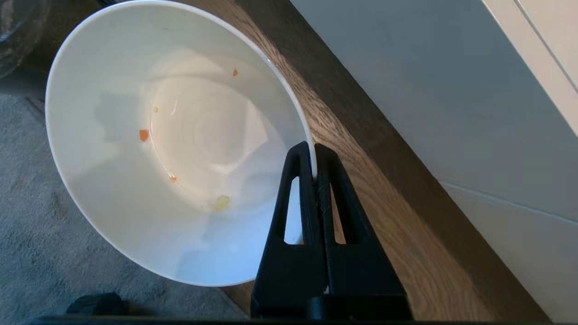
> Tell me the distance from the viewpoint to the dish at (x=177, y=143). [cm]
17 centimeters
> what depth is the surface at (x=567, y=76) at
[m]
0.23 meters
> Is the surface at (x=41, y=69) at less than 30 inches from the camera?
Yep
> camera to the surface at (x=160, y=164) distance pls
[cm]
18 centimeters
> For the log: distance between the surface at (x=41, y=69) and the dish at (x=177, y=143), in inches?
13 inches
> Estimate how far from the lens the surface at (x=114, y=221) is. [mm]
158 millimeters
